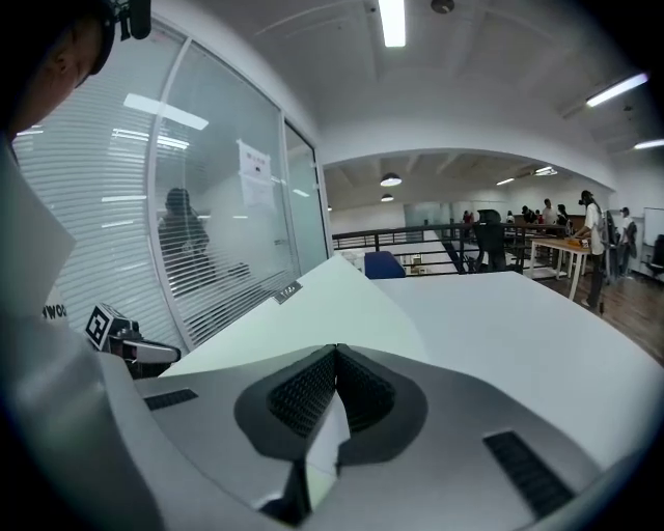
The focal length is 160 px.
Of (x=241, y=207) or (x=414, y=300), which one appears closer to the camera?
(x=414, y=300)

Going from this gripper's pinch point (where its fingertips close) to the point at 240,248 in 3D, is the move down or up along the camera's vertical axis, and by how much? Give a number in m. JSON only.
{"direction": "up", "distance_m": 0.150}

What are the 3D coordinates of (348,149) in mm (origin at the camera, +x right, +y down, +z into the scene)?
(189, -1654, 1959)

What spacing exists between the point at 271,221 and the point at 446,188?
429.5cm

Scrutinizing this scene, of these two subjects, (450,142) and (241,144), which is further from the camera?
(450,142)

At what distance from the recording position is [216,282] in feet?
2.250

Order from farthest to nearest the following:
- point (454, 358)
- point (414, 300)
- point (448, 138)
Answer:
point (448, 138)
point (414, 300)
point (454, 358)

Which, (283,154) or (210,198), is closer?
(210,198)

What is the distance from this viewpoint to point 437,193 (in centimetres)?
339.5

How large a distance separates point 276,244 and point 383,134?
6.907ft

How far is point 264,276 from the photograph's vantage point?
1043 millimetres

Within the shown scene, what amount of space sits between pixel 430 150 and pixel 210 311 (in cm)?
287.7

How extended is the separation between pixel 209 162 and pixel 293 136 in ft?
3.936

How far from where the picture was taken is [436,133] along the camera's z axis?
5.117 ft

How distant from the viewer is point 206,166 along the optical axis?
580mm

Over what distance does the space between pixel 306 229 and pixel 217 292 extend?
1279mm

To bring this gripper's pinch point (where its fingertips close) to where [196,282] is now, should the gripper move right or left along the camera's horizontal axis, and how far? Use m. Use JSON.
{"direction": "left", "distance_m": 0.627}

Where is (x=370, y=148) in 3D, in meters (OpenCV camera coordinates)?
(0.505, -1.631, 1.885)

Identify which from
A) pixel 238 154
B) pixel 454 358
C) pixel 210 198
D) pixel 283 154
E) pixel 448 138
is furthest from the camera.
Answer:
pixel 448 138

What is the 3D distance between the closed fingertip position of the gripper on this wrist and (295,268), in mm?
1384

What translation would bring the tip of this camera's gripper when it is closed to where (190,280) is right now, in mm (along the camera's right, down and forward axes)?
(-635, 17, 444)

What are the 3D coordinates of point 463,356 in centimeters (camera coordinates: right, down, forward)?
(26.3, 18.8, 24.1)

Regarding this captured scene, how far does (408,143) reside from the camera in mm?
1726

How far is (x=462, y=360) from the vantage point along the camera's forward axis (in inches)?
9.20

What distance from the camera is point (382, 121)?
1715 mm

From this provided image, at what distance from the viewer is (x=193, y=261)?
1.866ft

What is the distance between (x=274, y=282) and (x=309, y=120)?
6.734ft
